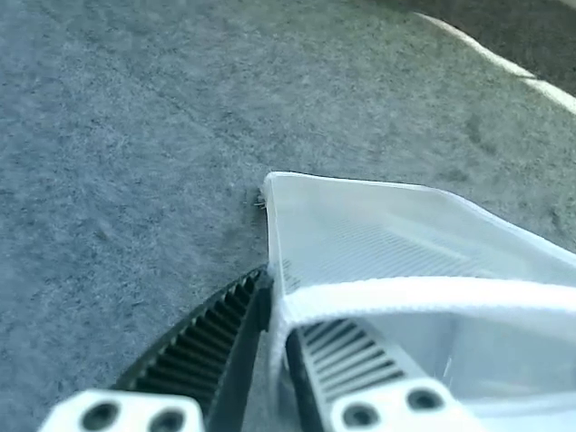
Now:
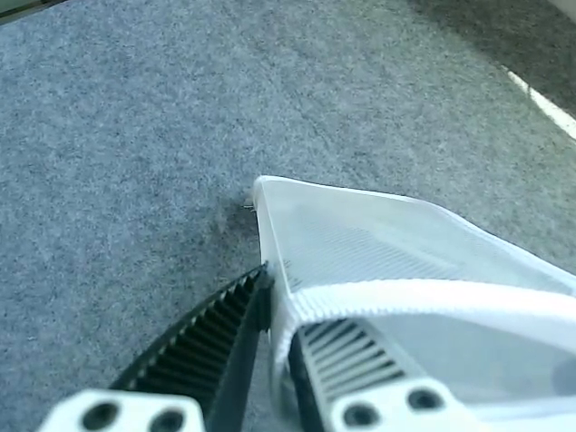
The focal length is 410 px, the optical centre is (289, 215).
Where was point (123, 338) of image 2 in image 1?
[40, 377]
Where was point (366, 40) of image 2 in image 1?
out of view
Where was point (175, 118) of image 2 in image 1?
[27, 138]
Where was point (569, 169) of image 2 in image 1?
[433, 66]
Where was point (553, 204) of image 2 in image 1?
[426, 105]
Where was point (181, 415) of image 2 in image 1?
on the gripper
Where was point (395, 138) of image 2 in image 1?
[260, 88]
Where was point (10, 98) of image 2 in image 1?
out of view
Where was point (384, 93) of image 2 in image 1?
[237, 46]
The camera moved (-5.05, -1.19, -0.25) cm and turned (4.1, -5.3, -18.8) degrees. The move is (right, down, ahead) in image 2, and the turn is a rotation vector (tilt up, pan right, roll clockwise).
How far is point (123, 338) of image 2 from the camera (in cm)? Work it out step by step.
Same point in image 1: (40, 377)
Lens distortion: small
Without the rotation = (40, 377) rotated by (-4.1, 5.3, 18.8) degrees = (42, 320)
Disparity in x = 42 − 123 = -81 px
Pixels from centre = 42 − 289 = -247 px
Depth = (focal length × move right − pixels from centre × move ahead) ÷ disparity = (410 × (-5.05) − (-247) × (-0.25)) ÷ (-81) = (-2070.5 − 61.75) ÷ (-81) = -2132.25 ÷ (-81) = 26.3 cm
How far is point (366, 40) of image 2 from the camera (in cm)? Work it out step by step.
Same point in image 1: out of view, so can't triangulate
Depth ≈ 38.3 cm
